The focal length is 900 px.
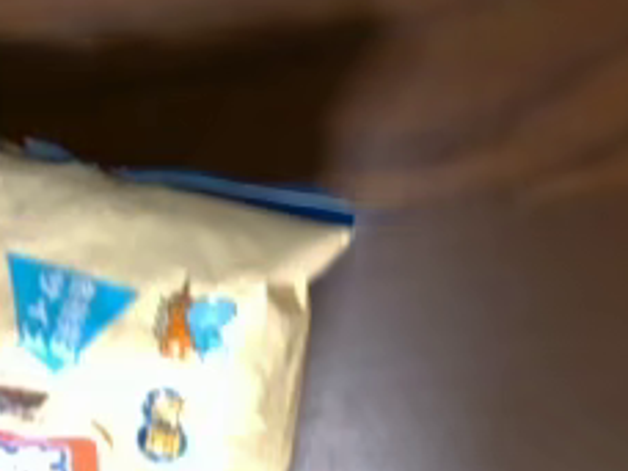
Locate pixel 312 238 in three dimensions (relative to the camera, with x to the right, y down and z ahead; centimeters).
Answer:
(0.0, 0.0, 19.6)

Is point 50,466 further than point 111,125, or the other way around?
point 111,125

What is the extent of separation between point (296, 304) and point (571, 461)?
4.26 inches

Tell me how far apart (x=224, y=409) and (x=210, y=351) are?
0.01 meters

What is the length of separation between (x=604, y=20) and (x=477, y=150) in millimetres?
46

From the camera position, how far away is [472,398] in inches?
9.96

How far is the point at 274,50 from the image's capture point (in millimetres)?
230

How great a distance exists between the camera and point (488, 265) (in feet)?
0.80

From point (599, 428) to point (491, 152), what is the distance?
0.09 meters

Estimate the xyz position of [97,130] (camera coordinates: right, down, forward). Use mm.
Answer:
(-57, -28, 238)

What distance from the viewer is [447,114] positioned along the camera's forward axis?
9.14 inches

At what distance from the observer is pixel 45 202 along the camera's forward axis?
19.2 cm

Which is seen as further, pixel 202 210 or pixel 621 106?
pixel 621 106

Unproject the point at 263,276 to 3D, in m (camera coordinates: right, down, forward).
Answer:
(-0.011, 0.009, 0.193)

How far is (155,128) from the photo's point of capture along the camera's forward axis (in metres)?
0.24

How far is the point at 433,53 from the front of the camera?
22.8 centimetres

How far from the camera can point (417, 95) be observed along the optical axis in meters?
0.23

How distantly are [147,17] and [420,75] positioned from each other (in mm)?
72

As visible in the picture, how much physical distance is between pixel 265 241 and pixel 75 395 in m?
0.06

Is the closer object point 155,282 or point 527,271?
point 155,282

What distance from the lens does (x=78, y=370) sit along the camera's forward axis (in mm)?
201
